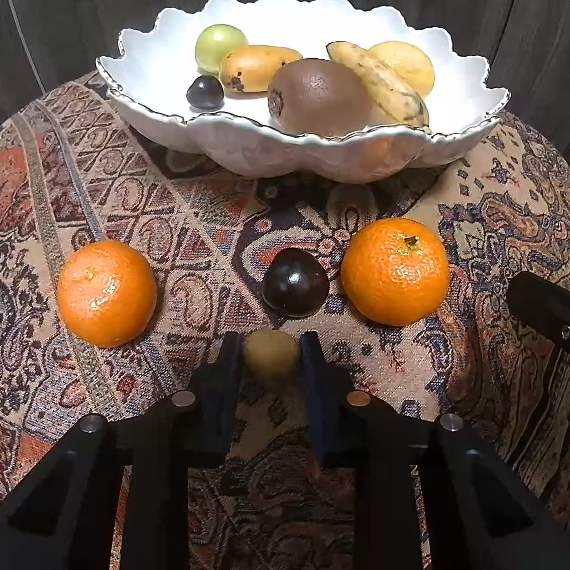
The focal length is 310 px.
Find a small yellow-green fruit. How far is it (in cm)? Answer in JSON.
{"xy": [270, 355], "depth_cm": 10.8}
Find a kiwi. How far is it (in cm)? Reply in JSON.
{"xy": [317, 95], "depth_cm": 14.8}
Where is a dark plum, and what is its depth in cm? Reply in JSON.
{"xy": [295, 282], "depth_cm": 12.2}
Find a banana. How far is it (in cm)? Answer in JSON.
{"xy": [382, 80], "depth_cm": 16.2}
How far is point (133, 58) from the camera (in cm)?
17.4
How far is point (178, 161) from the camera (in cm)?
18.5
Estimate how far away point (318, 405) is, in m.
0.080
